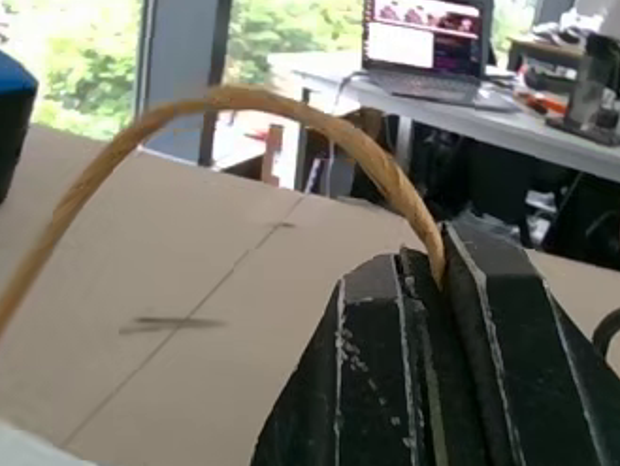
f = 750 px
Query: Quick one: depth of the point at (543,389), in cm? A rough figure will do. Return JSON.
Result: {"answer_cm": 6}
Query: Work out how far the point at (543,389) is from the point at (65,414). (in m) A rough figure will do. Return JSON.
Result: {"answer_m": 0.32}
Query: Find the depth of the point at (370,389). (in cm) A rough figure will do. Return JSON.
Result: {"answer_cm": 6}
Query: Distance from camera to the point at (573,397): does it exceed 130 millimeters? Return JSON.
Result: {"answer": false}
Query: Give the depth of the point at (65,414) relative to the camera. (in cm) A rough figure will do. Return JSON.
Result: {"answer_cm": 34}
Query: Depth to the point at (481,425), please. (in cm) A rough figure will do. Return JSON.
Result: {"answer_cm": 6}
